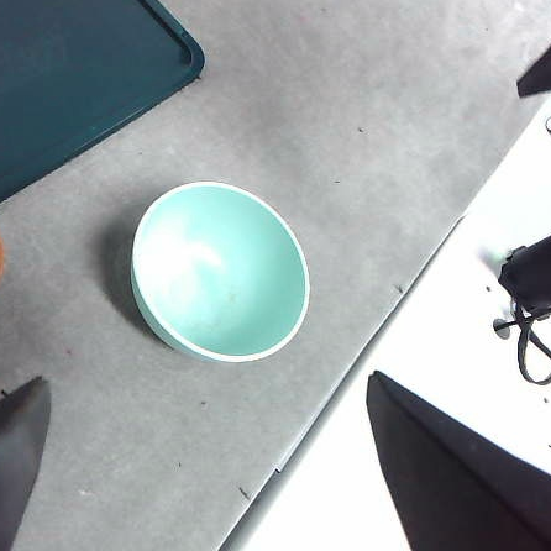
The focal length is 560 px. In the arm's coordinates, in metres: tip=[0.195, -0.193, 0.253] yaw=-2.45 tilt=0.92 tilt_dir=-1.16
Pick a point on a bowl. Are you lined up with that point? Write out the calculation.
Bowl: pixel (219, 273)
Spot straight below the gripper: (75, 501)
Error right in the picture: about 0.086 m
Error up in the picture: about 0.154 m
Picture right, in the arm's axes = (cos(yaw), sin(yaw)) = (cos(-2.45), sin(-2.45)) = (-0.770, -0.638)
Picture up, in the arm's axes = (-sin(yaw), cos(yaw)) = (0.638, -0.770)
Move = error right * picture right + error up * picture up = 0.086 * (-0.770, -0.638) + 0.154 * (0.638, -0.770) = (0.032, -0.173) m
Goal = tip + move = (0.195, -0.193) + (0.032, -0.173) = (0.227, -0.366) m
Distance to move = sqrt(0.032^2 + (-0.173)^2) = 0.176 m
Lined up (within 0.02 m)? 0.176 >= 0.02, so no
